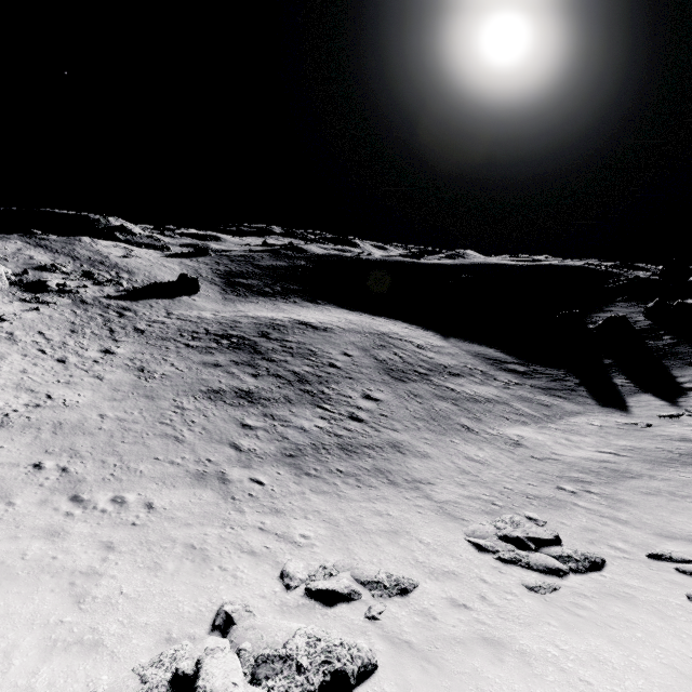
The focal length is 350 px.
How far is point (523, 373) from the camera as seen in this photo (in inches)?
1218

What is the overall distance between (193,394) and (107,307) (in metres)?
22.5

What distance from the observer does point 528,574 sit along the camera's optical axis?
9617 mm

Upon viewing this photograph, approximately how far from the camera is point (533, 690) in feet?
19.8

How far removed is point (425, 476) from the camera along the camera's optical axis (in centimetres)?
1563

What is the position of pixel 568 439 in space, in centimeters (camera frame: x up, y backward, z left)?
(-538, -1991, -1278)

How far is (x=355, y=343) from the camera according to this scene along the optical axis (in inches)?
1320

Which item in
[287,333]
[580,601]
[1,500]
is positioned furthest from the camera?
[287,333]

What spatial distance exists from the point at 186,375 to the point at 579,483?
22830 mm

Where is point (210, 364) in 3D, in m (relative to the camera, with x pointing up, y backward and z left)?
(-1.40, -25.62, 10.05)

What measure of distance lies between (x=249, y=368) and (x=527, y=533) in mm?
20060

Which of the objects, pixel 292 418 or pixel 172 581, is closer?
pixel 172 581

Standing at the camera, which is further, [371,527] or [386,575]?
[371,527]

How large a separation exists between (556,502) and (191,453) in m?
15.2

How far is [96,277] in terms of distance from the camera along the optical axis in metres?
41.7

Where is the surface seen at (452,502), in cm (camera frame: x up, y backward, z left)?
(-608, -1347, -415)

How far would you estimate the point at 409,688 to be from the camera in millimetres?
6074

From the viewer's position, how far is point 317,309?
161 feet

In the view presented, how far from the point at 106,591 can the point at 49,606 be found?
99cm

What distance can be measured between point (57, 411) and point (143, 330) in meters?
16.0

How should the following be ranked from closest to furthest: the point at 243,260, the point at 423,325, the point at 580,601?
the point at 580,601, the point at 423,325, the point at 243,260

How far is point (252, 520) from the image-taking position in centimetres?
1136

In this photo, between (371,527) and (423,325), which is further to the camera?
(423,325)
